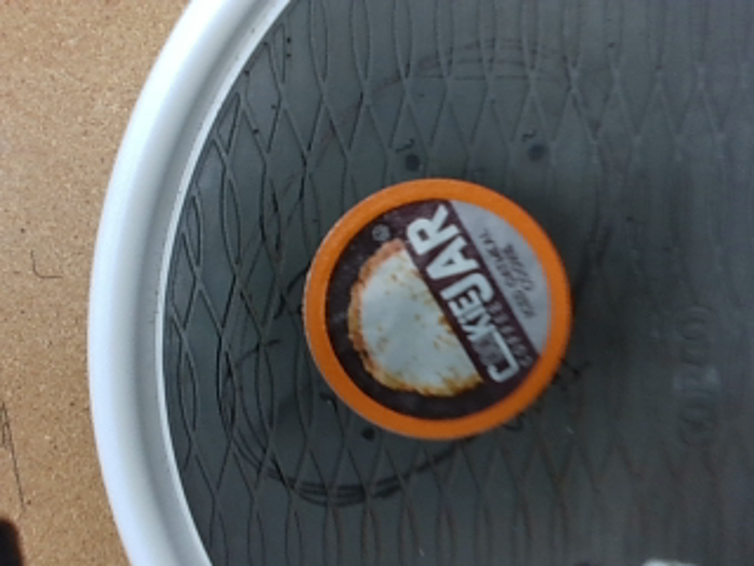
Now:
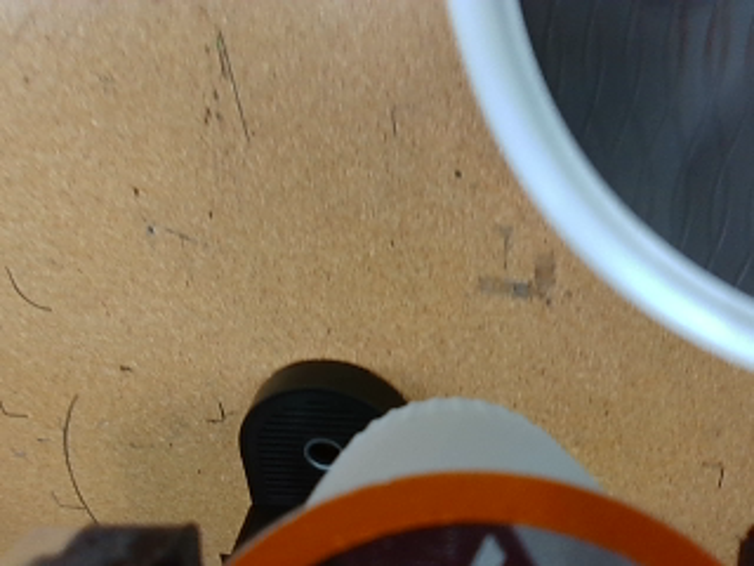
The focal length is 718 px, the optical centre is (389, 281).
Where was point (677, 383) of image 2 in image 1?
out of view
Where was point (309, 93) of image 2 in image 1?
[91, 466]
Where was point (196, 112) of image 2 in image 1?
out of view
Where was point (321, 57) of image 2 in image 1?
hidden
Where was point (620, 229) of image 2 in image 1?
out of view
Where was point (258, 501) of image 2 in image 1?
out of view
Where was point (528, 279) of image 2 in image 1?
out of view
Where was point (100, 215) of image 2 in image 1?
out of view
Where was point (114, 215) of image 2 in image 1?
out of view
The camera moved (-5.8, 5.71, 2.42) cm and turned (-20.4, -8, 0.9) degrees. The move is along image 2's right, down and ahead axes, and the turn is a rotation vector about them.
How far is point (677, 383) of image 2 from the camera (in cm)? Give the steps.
Match in image 1: out of view, so can't triangulate
Estimated depth ≈ 44.3 cm
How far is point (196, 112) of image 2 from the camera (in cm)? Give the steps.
Match in image 1: out of view, so can't triangulate
Estimated depth ≈ 40.5 cm
